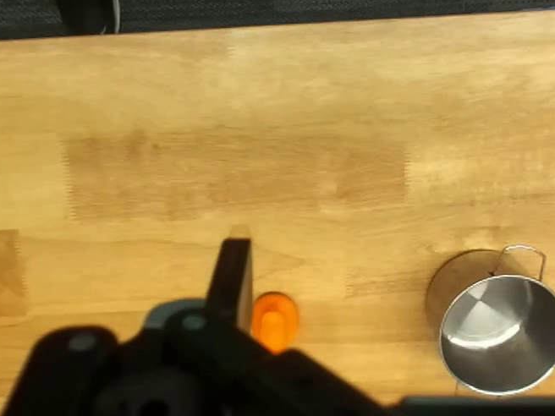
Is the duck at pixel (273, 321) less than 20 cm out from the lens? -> No.
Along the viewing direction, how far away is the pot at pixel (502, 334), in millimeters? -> 508 mm.
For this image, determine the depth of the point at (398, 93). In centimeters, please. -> 47.2 cm.
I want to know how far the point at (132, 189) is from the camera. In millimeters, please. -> 505 mm.
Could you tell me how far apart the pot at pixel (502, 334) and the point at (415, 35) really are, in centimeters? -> 25.3 cm.
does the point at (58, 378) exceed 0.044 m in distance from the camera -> Yes.
